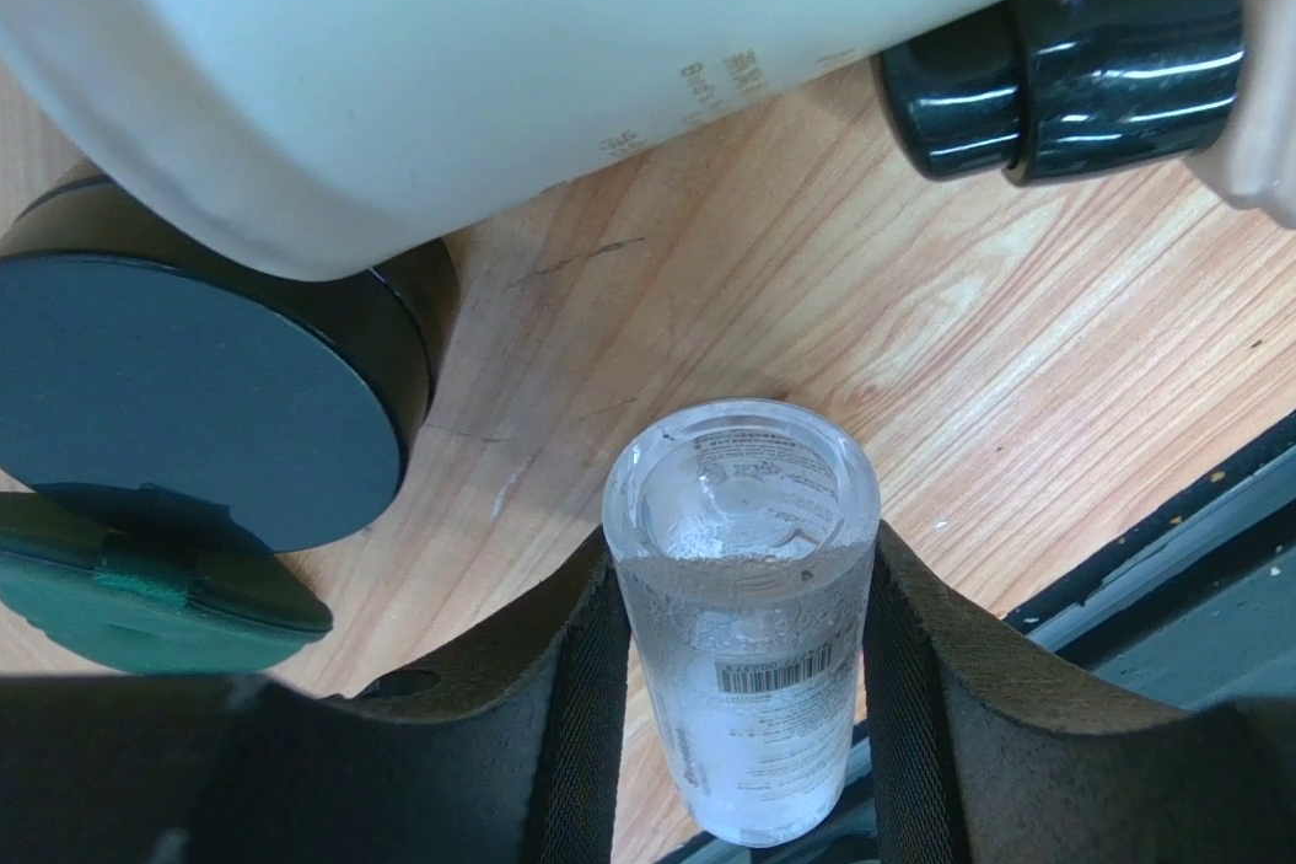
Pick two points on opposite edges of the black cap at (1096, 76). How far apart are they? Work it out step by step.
True size ≈ 3.1 cm
Edge pixels: (886, 112), (1243, 52)
Apparent size = sqrt((1243 - 886)^2 + (112 - 52)^2) = 362 px
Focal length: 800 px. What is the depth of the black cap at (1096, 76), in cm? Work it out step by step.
Distance = focal length * true size / apparent size = 800 * 3.1 / 362 = 6.9 cm
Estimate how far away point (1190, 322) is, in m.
0.128
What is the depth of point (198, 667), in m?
0.168
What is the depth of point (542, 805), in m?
0.078
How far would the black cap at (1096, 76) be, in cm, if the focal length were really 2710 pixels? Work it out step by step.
Distance = focal length * true size / apparent size = 2710 * 3.1 / 362 = 23.2 cm
